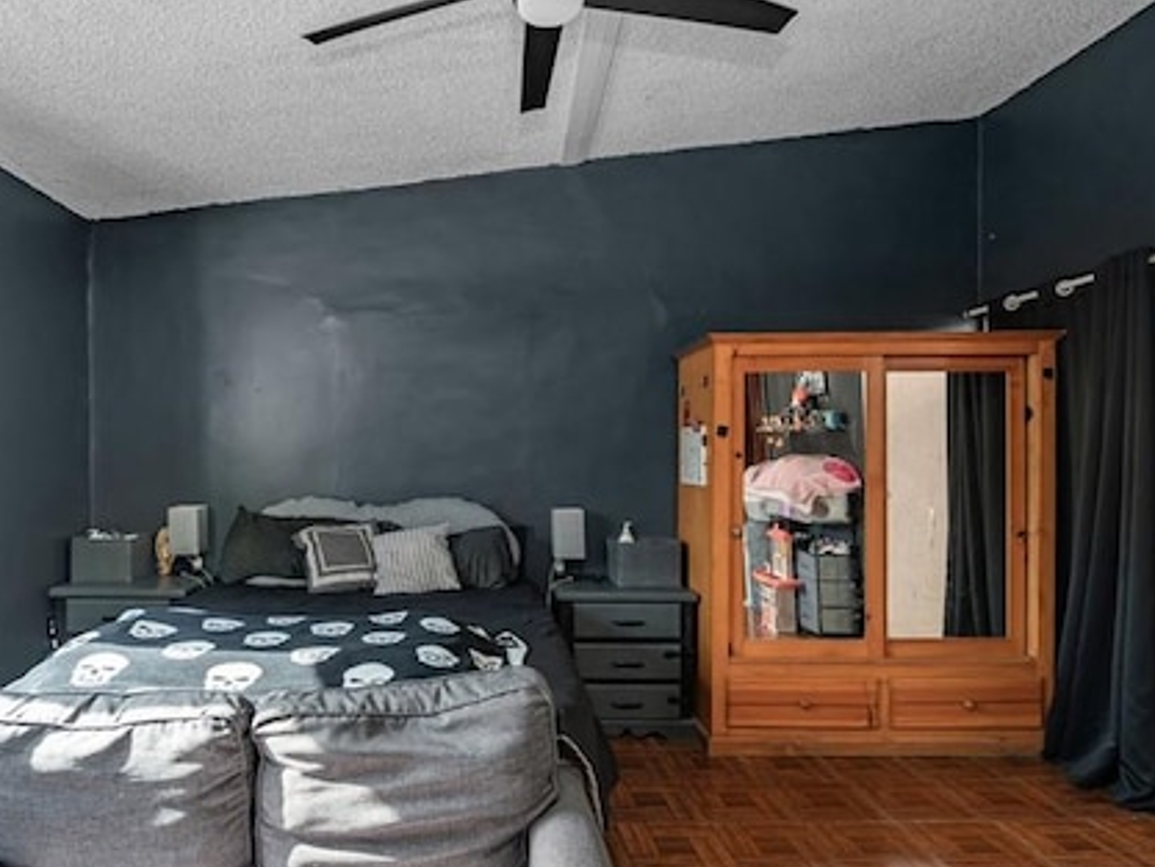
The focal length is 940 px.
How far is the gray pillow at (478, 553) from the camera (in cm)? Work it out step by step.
Edges: (451, 557), (516, 557)
Actual size ≈ 29.1 cm
Size in the image = 516 - 451 = 65 px
Distance = focal length * actual size / size in the image = 940 * 29.1 / 65 = 420.8 cm
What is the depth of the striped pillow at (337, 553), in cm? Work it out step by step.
Edges: (303, 556), (375, 556)
Actual size ≈ 31.1 cm
Size in the image = 375 - 303 = 72 px
Distance = focal length * actual size / size in the image = 940 * 31.1 / 72 = 406.0 cm
